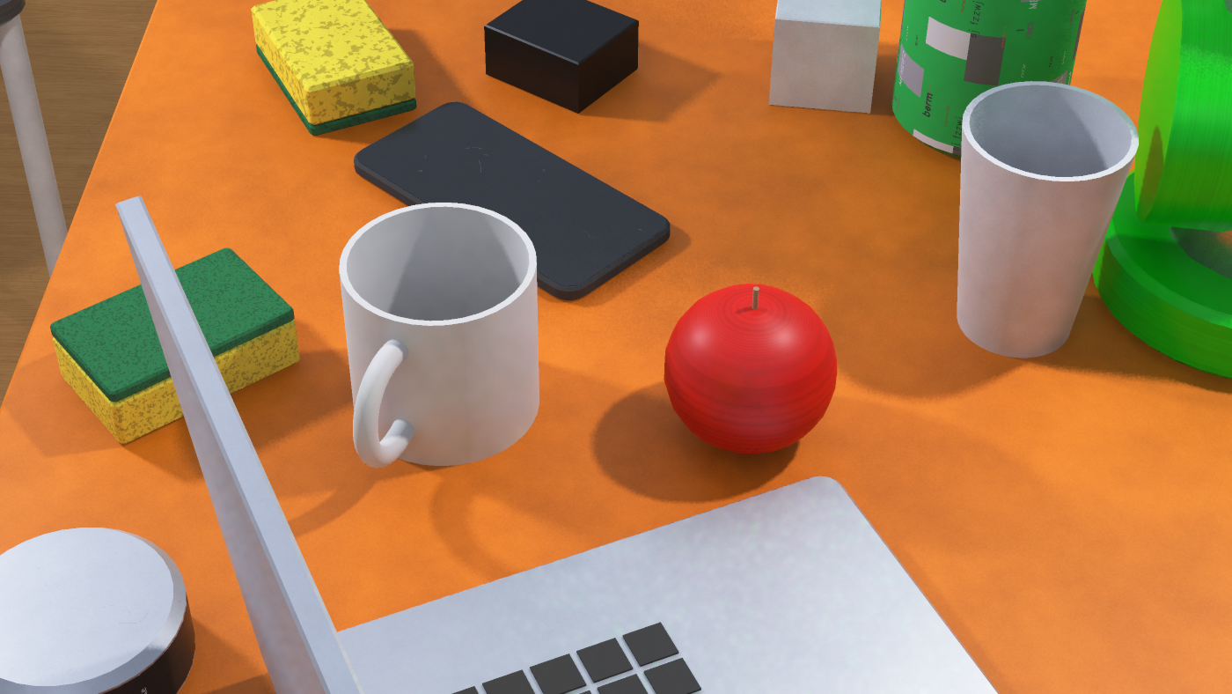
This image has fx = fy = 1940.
Prompt: depth of the mug near 440,365
Response: 783 mm

Prompt: depth of the sponge near 132,358
Response: 823 mm

Prompt: depth of point 282,12
Response: 1035 mm

Prompt: depth of the box near 561,49
Response: 1007 mm

